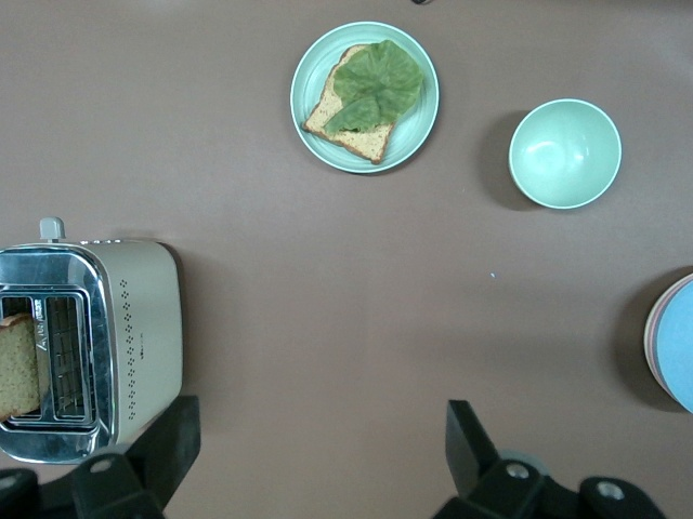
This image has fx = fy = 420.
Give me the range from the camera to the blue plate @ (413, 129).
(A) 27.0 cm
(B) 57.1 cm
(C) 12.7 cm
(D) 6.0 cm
(B)

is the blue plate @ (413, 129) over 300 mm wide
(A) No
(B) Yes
(A)

